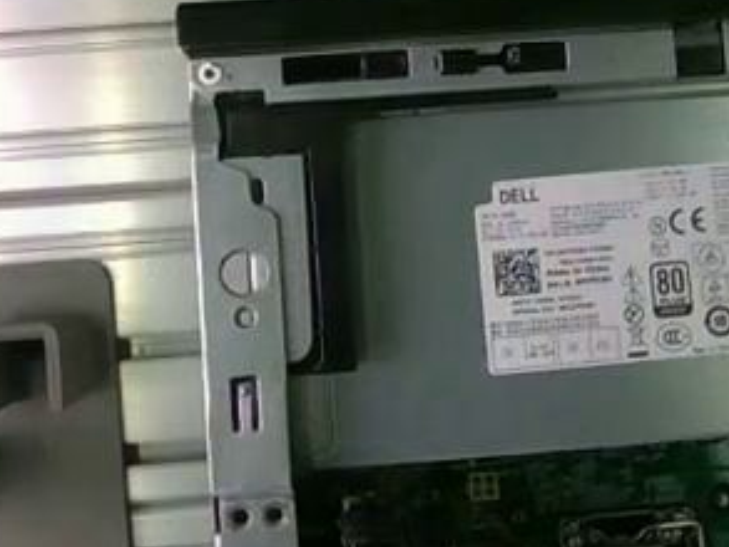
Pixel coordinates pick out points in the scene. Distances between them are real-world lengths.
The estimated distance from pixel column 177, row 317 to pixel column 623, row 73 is 21.7 cm.
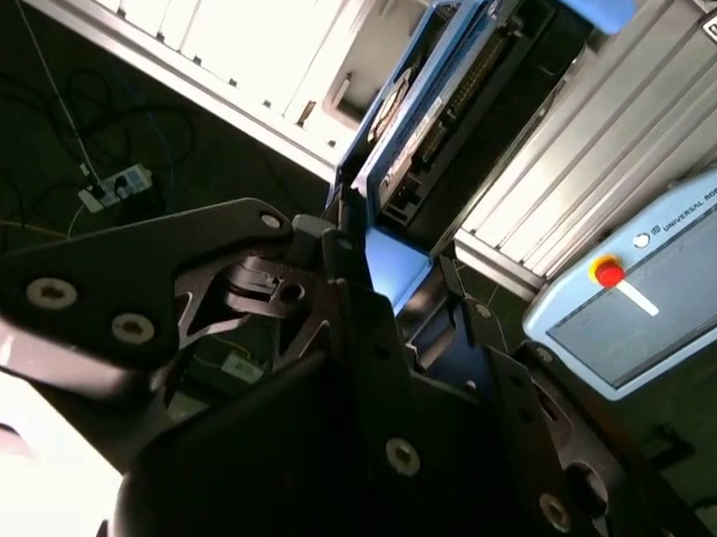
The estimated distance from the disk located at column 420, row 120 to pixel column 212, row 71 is 39.8 cm.
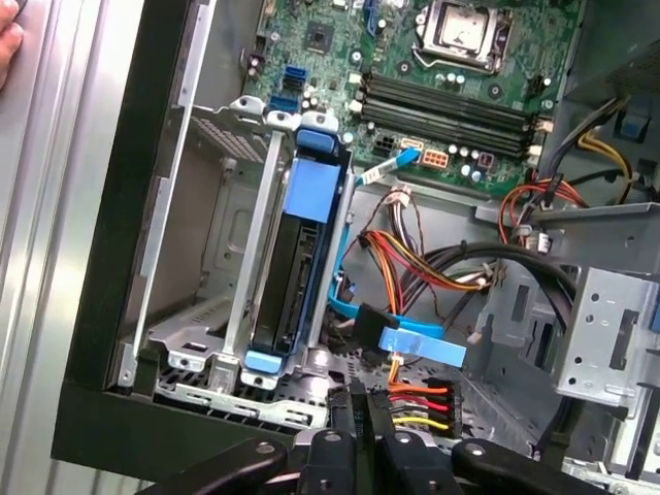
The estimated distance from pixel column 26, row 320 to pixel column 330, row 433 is 35.5 cm.
